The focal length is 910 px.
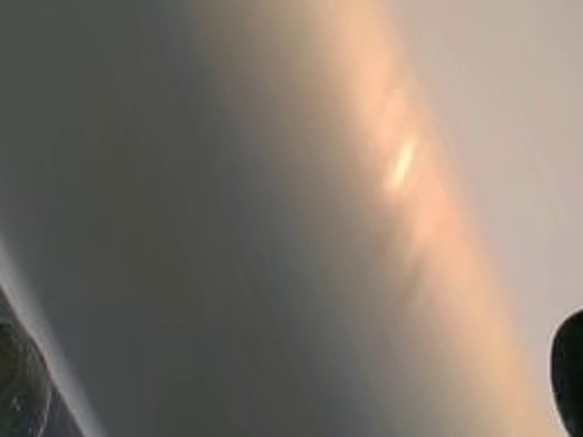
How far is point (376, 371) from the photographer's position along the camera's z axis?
8.3 cm

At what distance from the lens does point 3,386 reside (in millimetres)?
81

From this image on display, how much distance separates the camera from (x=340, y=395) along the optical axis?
8.2 cm

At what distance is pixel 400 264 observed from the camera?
0.278 ft

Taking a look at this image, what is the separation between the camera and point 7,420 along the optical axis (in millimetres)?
82

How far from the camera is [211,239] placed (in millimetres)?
80

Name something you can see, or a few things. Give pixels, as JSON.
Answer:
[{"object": "top bar", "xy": [157, 224]}]

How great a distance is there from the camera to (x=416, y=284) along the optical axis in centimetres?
8.6
